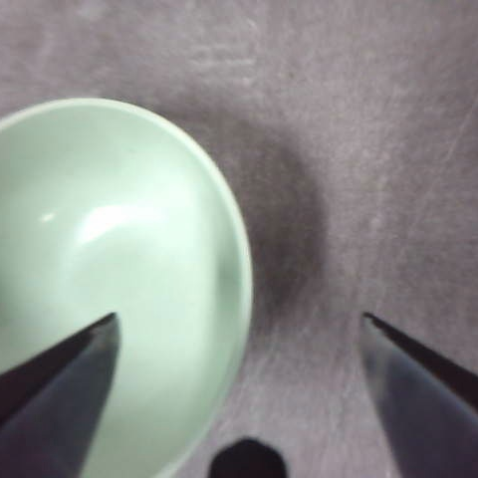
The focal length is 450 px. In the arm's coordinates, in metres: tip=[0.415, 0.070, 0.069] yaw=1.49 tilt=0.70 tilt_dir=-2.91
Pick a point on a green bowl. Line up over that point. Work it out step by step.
Green bowl: at (84, 209)
Spot straight below the gripper: (241, 324)
Error right in the picture ≈ -0.076 m
Error up in the picture ≈ 0.052 m
Picture right, in the arm's axes = (cos(yaw), sin(yaw)) = (cos(1.49), sin(1.49)) = (0.081, 0.997)
Picture up, in the arm's axes = (-sin(yaw), cos(yaw)) = (-0.997, 0.081)
Move = error right × picture right + error up × picture up = -0.076 × (0.081, 0.997) + 0.052 × (-0.997, 0.081) = (-0.058, -0.072) m
Goal = tip + move = (0.415, 0.070) + (-0.058, -0.072) = (0.357, -0.002) m
Length of the move = √((-0.058)² + (-0.072)²) = 0.092 m
Lined up before moving (within 0.02 m)? 0.092 ≥ 0.02, so no
